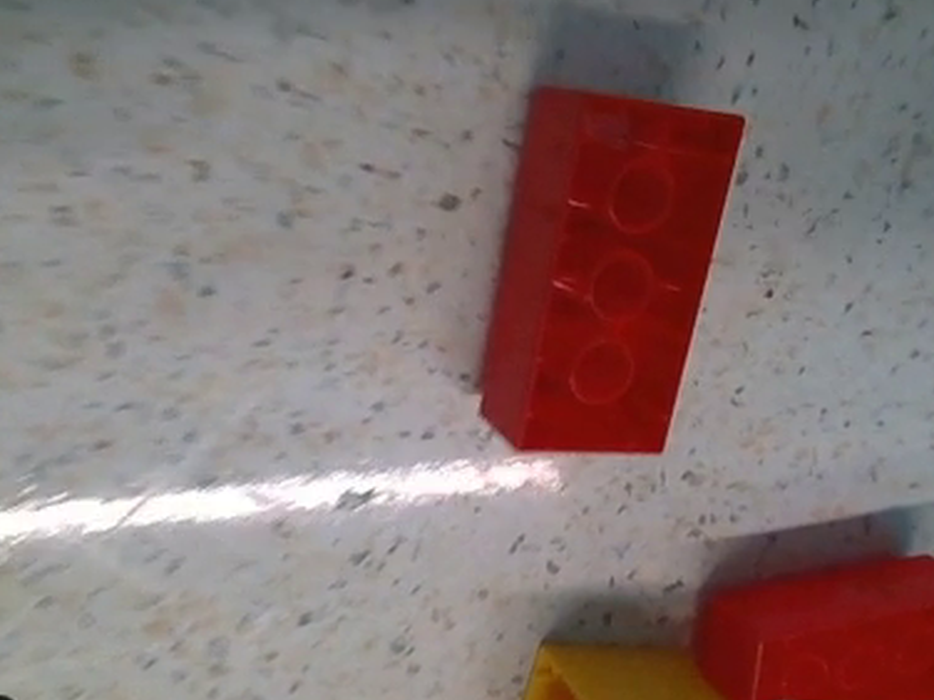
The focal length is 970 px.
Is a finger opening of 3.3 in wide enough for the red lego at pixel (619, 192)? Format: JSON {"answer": true}
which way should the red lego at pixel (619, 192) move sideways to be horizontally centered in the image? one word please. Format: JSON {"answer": "left"}
